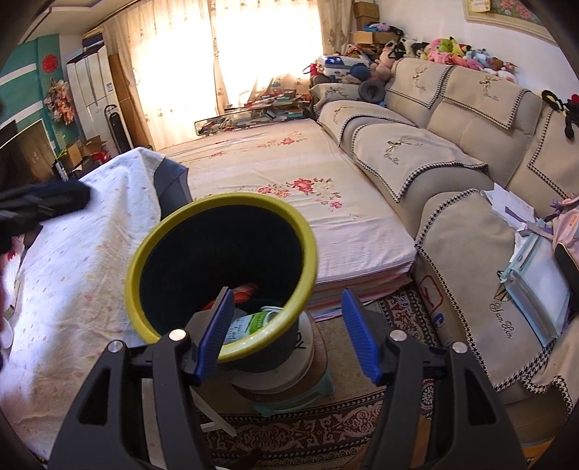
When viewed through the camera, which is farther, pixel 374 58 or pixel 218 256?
pixel 374 58

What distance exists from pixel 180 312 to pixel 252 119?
90.92 inches

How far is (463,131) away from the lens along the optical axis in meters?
0.84

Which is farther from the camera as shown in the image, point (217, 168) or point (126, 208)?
point (217, 168)

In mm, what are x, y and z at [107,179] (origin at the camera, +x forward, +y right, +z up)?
(337, -370, 119)

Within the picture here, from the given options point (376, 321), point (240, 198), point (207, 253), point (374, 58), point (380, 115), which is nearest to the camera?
point (376, 321)

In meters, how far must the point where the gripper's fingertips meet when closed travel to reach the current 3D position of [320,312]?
0.75

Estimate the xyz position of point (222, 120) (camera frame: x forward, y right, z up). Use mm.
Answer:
(2182, -727, 1315)

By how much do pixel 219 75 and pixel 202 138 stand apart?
0.82m

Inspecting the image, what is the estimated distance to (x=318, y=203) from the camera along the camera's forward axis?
1049mm

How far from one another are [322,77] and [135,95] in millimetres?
2214

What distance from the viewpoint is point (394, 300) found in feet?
2.74

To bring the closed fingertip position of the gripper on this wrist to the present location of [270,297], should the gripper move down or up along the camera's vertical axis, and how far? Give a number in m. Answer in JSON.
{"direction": "down", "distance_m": 0.069}

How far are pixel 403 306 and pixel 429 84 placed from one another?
4.803 ft

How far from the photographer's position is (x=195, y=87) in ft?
6.58

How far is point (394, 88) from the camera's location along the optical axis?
139.1 centimetres

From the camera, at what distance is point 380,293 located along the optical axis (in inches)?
32.96

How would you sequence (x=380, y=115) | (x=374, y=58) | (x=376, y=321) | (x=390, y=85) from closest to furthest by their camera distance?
(x=376, y=321), (x=380, y=115), (x=390, y=85), (x=374, y=58)

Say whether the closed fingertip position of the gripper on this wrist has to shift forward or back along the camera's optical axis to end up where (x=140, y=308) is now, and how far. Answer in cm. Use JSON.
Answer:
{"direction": "forward", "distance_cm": 7.0}

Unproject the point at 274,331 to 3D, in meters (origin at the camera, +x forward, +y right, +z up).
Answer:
(0.167, -0.010, -0.076)

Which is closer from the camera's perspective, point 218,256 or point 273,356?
point 273,356

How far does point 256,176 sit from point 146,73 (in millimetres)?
2198

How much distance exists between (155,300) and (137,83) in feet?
9.64

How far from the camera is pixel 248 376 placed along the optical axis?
1.150 feet

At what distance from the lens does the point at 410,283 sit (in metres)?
0.88

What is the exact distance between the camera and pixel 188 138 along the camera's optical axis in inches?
94.20

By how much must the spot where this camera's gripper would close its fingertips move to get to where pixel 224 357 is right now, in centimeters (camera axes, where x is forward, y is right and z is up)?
(2.5, -5.1, -5.9)
